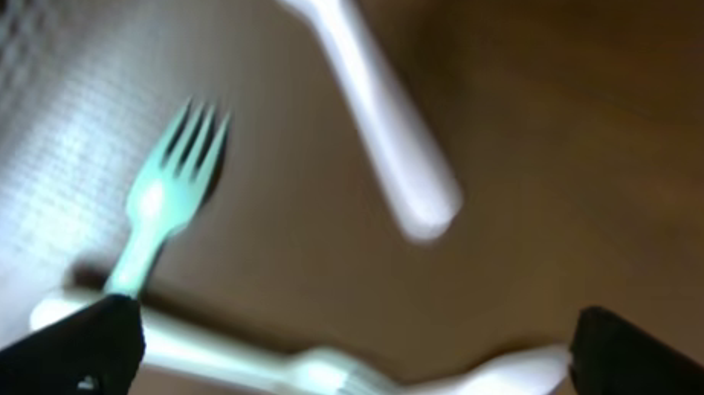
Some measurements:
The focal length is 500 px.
Tell me: right or left, which direction moves the gripper toward the white plastic spoon located at (504, 388)?
Right.
In the direction the gripper is pointing, would moving 200mm take the fingertips beyond the white plastic spoon located at (504, 388)?
Yes.
